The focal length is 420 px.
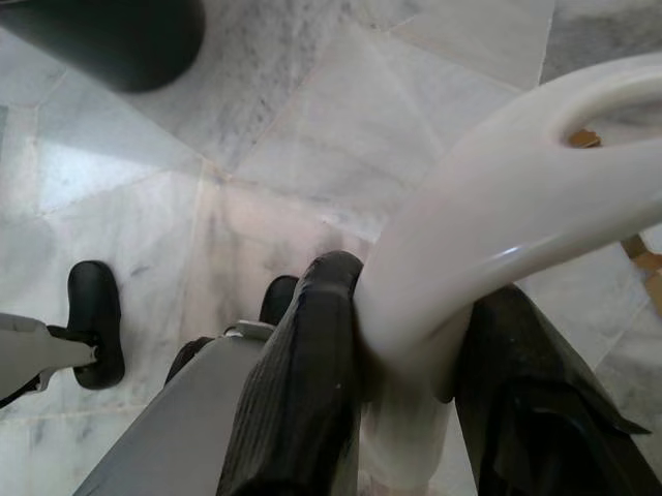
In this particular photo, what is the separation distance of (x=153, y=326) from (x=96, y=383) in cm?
11.5

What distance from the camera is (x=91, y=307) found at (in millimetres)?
624

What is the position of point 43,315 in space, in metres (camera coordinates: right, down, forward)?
(-0.443, 0.111, 0.639)

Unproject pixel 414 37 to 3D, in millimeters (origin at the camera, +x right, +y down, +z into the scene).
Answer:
(124, -317, 648)

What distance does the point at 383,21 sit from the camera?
0.65m

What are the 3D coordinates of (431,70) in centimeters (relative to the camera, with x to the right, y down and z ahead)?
(15.1, -26.6, 64.9)

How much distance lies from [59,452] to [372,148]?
66.9 centimetres

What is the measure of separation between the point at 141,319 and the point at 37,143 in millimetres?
318

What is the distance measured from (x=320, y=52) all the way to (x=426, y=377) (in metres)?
0.66

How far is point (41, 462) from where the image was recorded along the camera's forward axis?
64.0 cm

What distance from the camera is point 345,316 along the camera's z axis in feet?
0.20

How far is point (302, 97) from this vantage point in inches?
25.49

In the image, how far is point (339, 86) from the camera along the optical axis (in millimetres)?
648

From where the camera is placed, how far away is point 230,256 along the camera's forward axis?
64.6 cm

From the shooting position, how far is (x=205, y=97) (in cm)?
64.6

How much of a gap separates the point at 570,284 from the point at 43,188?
2.697 feet

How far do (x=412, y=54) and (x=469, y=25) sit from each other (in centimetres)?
9.8

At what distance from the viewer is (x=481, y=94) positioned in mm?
651
